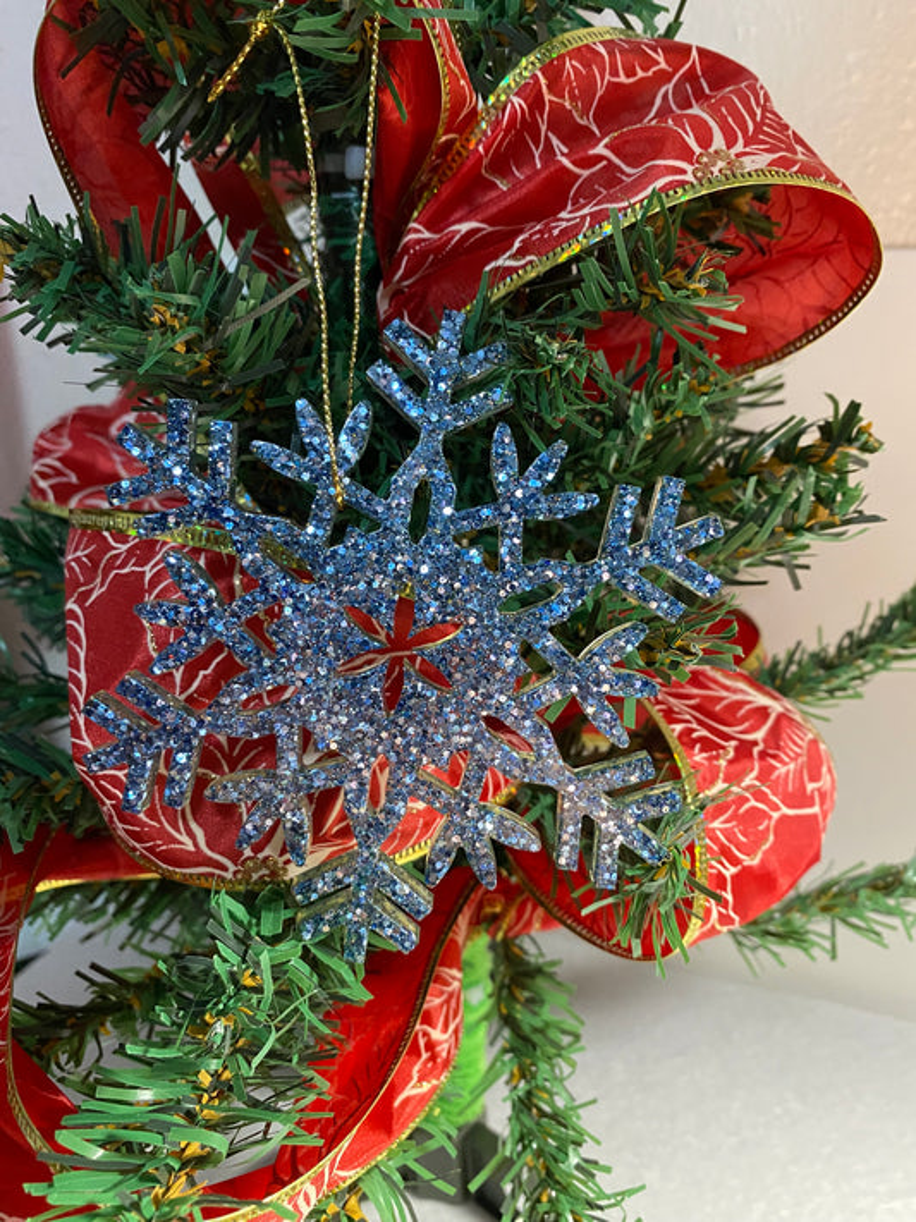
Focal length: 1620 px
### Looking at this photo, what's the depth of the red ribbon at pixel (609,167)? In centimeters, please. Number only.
26.2

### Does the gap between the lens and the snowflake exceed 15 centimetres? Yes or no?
yes

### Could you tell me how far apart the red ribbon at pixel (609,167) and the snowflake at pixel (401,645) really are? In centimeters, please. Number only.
8.5

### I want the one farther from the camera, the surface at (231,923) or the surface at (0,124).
surface at (0,124)

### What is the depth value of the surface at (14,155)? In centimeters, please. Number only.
38.7

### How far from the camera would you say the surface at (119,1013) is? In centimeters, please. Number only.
30.3

